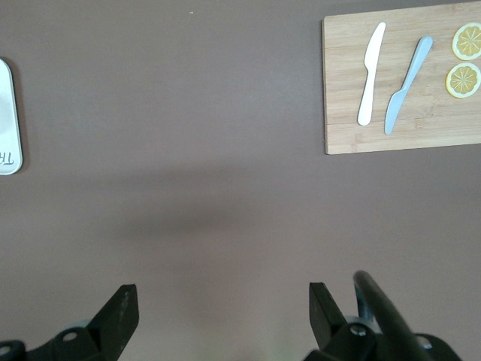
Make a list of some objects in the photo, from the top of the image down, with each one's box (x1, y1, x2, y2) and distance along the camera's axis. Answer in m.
- wooden cutting board: [322, 2, 481, 154], 0.524 m
- white knife: [358, 22, 386, 126], 0.505 m
- light blue knife: [385, 36, 433, 135], 0.498 m
- lemon slice: [446, 62, 481, 98], 0.508 m

